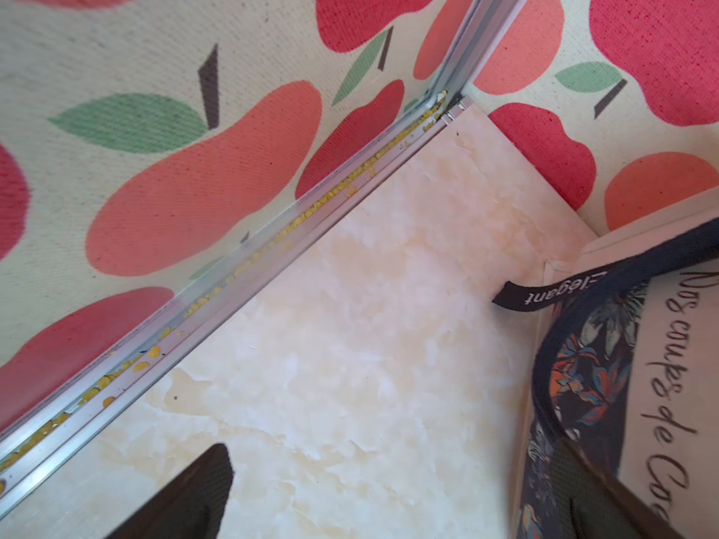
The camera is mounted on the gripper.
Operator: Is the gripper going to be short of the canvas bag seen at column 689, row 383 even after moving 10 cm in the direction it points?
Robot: Nope.
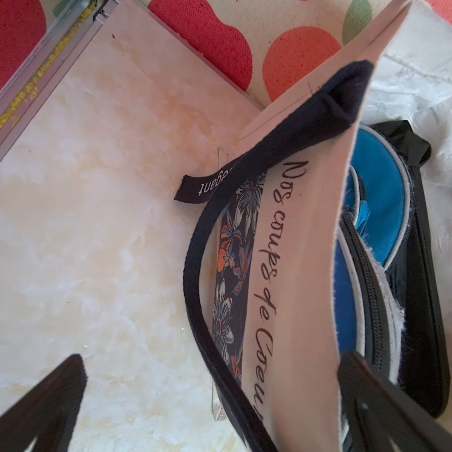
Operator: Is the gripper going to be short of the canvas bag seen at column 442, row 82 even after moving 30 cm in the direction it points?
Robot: Nope.
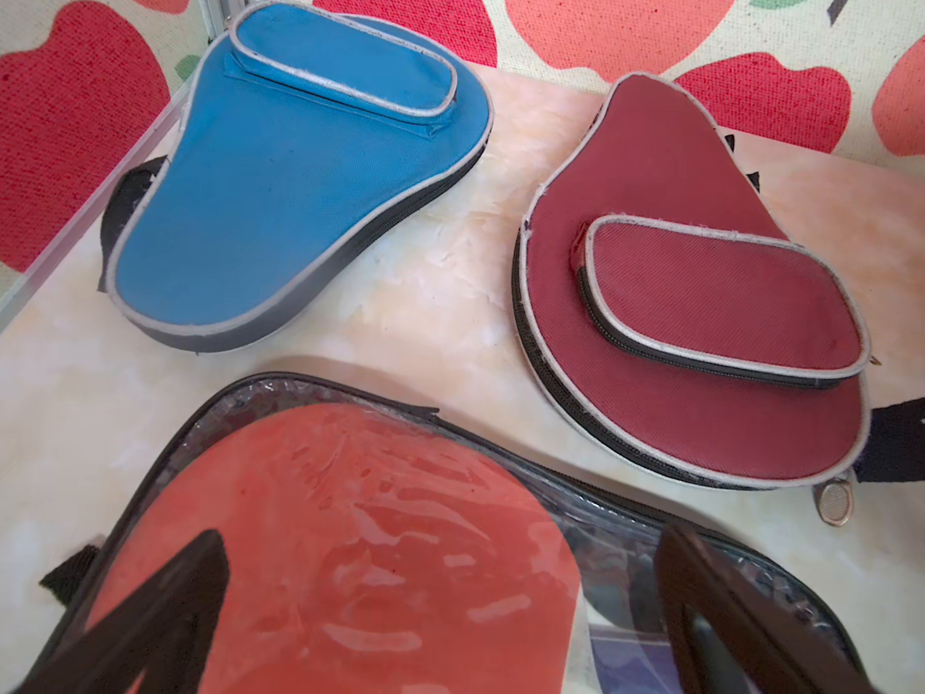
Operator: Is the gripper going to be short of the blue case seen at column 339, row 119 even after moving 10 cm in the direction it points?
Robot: Yep.
